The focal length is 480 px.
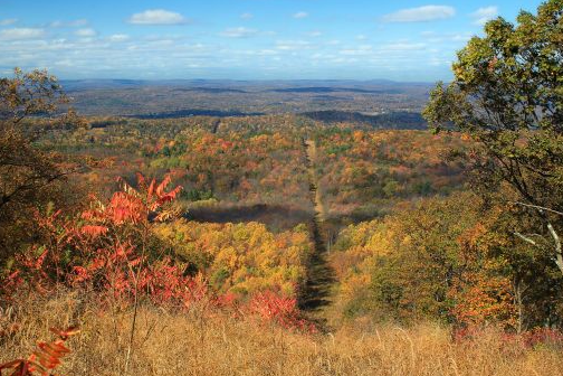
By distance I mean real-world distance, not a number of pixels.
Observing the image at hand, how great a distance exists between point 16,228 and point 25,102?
365cm

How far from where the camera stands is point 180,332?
212 inches

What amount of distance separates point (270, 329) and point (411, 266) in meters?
19.1

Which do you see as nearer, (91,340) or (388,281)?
(91,340)

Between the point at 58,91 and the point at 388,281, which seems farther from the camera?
the point at 388,281

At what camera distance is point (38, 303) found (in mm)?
5587

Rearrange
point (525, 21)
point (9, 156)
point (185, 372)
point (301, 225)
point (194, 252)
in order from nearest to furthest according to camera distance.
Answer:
point (185, 372)
point (525, 21)
point (9, 156)
point (194, 252)
point (301, 225)

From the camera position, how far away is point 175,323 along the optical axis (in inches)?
230

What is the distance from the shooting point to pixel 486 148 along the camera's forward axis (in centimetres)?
1014

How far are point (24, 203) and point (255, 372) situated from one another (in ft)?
36.9

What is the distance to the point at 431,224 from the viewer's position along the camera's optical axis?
24997mm

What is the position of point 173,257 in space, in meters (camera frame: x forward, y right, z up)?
(23.93, -5.42, -3.51)

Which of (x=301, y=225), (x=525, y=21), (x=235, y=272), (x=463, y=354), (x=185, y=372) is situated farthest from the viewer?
(x=301, y=225)

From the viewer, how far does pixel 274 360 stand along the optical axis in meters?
5.05

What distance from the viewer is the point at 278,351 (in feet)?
17.7

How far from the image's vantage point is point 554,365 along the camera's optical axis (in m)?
5.12

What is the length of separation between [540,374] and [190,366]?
3449mm

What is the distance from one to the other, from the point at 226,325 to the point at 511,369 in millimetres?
3448

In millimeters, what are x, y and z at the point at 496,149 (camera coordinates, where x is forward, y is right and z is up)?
(9759, 4397, 788)

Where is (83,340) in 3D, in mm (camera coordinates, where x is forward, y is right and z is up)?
(4739, -1974, -1518)

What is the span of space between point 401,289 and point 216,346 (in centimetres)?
2491

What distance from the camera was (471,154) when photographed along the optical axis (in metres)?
10.6

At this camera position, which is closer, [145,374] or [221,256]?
[145,374]
